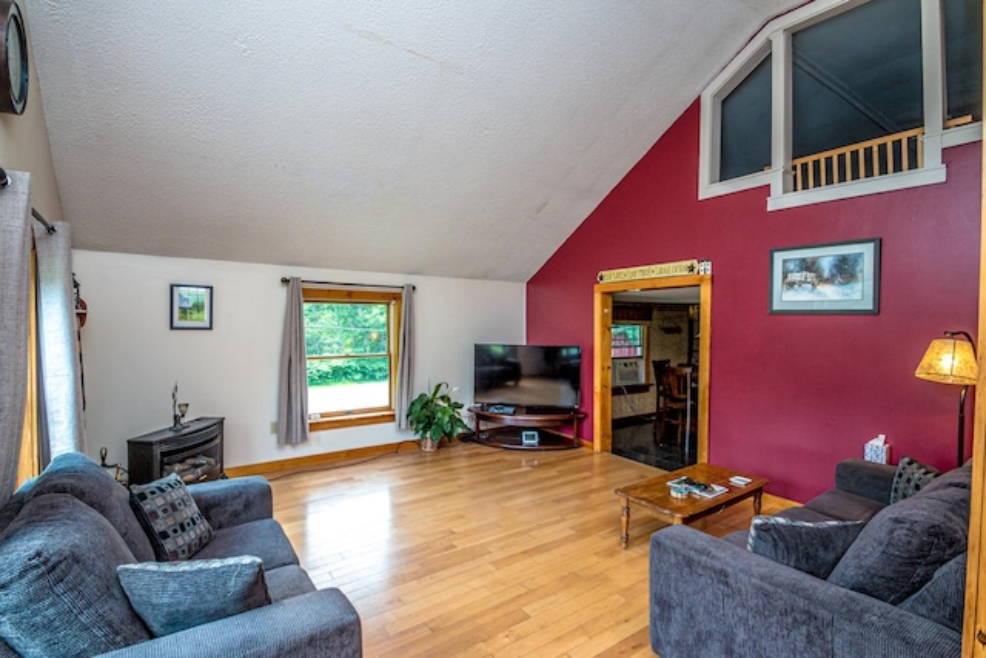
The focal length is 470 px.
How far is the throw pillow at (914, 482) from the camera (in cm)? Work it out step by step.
Endpoints: (889, 503), (934, 468)
Physical size ≈ 30.2 cm
Size in the image = √((934 − 889)² + (503 − 468)²) = 57 px
Depth = focal length × physical size ÷ size in the image = 470 × 30.2 ÷ 57 = 249.0 cm
